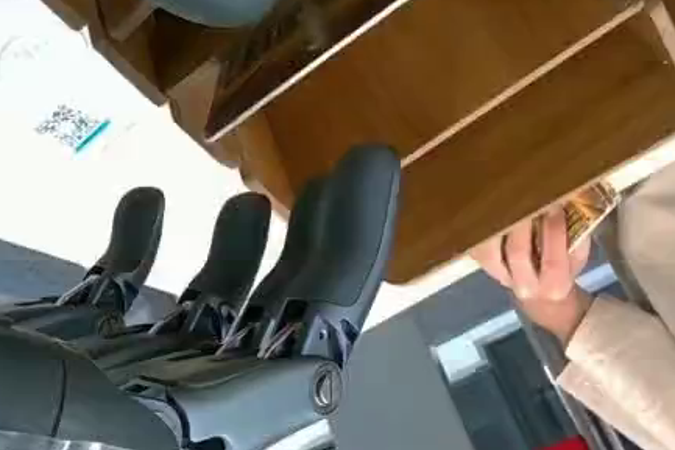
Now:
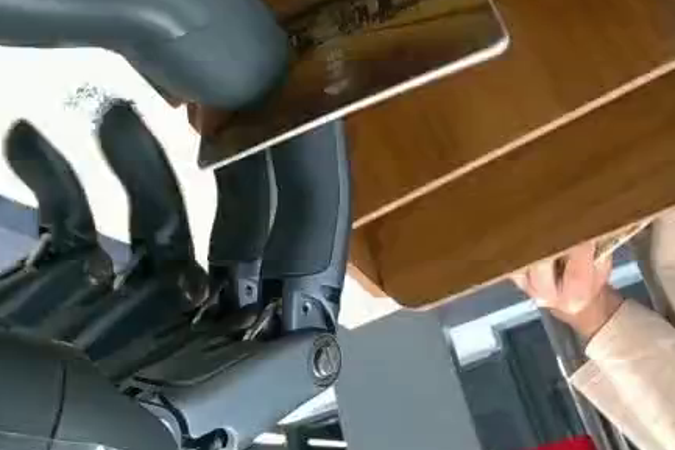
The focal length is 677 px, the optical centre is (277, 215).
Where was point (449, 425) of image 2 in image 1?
[445, 439]
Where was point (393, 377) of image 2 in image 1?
[383, 396]
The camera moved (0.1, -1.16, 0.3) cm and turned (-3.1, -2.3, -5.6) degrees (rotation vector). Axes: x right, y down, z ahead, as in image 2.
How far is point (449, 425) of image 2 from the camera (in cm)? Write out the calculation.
In image 1: (445, 439)
Lens distortion: small
With the camera's turn undone = (445, 439) rotated by (3.1, 2.3, 5.6) degrees = (450, 418)
Disparity in y = 418 − 425 = -7 px, too small to triangulate
Estimated depth ≈ 103.5 cm
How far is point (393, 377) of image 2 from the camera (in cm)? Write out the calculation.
In image 1: (383, 396)
Lens distortion: small
With the camera's turn undone = (383, 396) rotated by (3.1, 2.3, 5.6) degrees = (393, 369)
Disparity in y = 369 − 377 = -8 px, too small to triangulate
Estimated depth ≈ 109.5 cm
